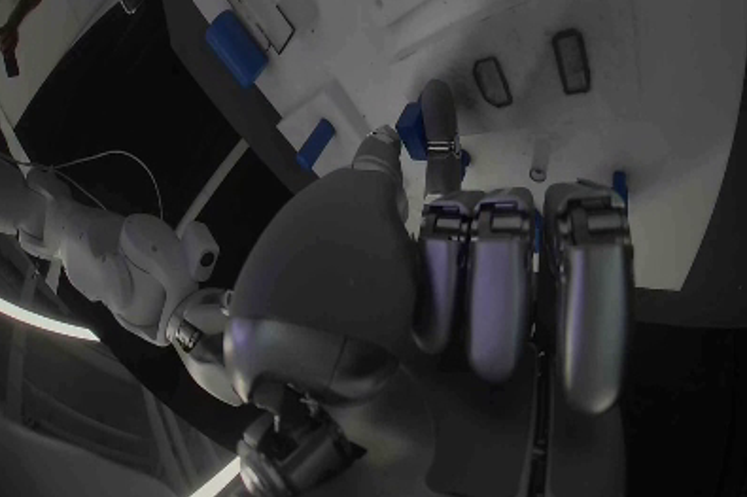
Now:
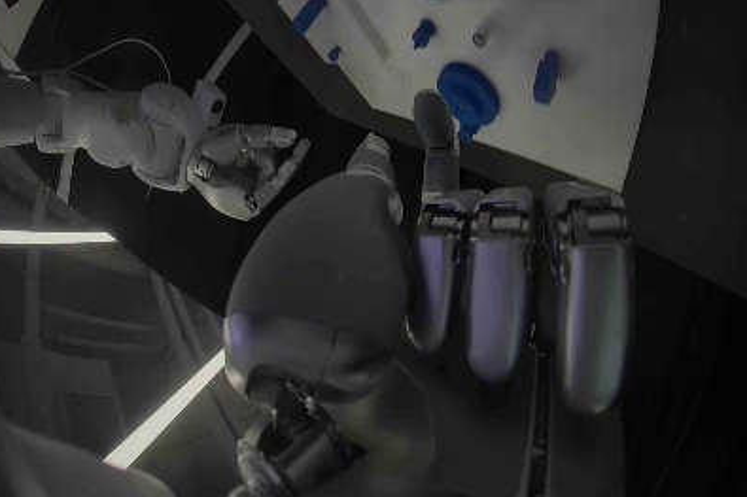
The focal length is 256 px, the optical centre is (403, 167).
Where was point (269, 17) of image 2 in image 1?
[270, 140]
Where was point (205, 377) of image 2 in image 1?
out of view
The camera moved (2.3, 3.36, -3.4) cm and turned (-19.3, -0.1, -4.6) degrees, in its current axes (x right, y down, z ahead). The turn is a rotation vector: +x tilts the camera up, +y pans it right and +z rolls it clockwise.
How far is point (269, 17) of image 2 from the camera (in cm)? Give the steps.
In image 1: (270, 140)
Lens distortion: too large to triangulate
Depth by eye ~ 40.9 cm
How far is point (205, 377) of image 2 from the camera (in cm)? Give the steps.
In image 1: out of view, so can't triangulate
Depth by eye ~ 128.5 cm
